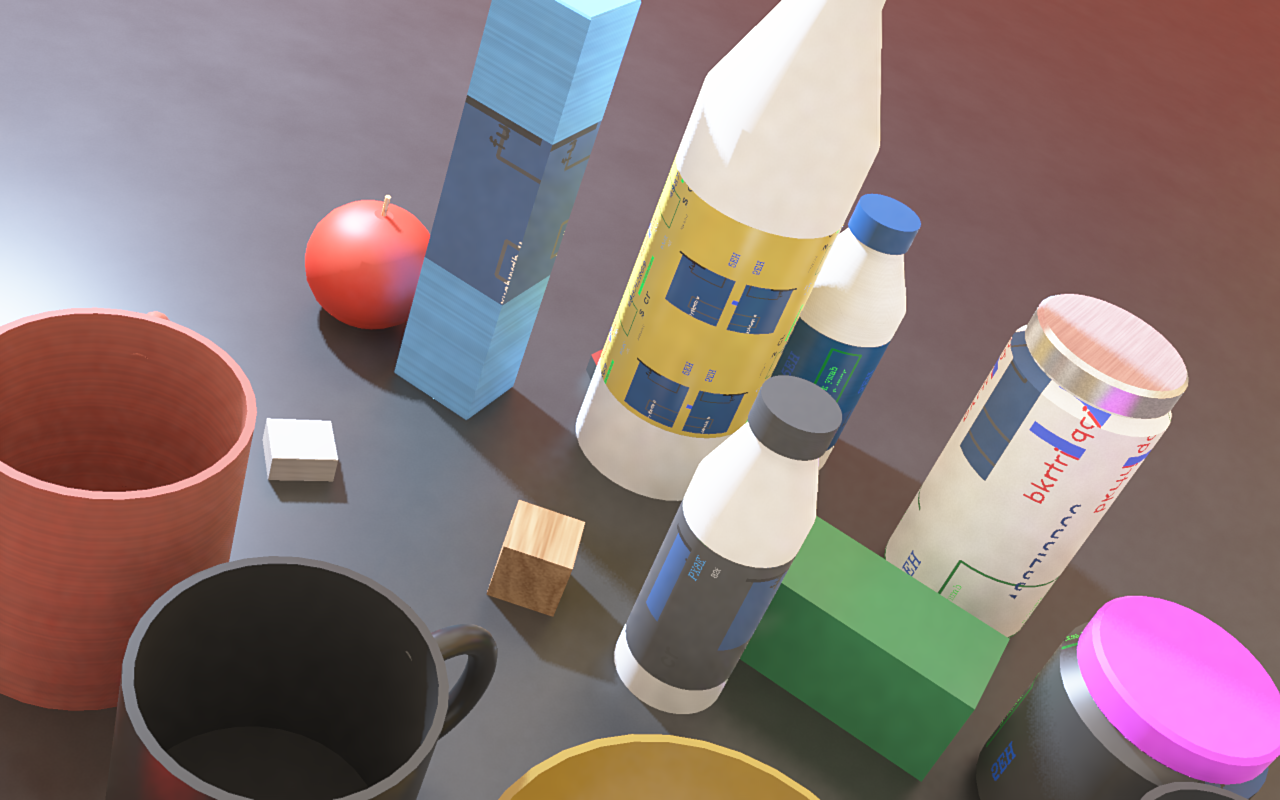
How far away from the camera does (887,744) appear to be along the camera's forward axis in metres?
0.54

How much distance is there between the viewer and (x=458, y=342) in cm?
60.8

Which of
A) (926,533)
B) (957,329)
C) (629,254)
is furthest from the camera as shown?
(957,329)

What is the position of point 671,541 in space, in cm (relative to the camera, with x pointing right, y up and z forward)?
(1.2, -5.2, 49.9)

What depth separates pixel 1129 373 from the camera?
0.53m

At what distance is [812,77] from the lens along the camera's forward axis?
0.51 m

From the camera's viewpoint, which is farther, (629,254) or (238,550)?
(629,254)

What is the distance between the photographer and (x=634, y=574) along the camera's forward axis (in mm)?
583

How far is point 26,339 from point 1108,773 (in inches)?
15.85

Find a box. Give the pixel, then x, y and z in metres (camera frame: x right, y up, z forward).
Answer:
(510,192), at (-0.054, 0.086, 0.558)

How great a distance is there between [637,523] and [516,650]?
0.334ft

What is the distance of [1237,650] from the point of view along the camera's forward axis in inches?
20.29

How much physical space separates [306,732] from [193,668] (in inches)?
2.18

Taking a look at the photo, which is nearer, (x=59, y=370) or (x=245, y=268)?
(x=59, y=370)

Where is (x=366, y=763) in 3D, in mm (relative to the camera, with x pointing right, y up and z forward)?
(-92, -123, 455)

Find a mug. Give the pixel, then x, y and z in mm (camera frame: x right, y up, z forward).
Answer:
(287,688), at (-118, -97, 451)

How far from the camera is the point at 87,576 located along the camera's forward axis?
1.348 ft

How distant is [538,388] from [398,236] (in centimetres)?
10.1

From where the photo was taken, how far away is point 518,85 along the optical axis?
0.53 m
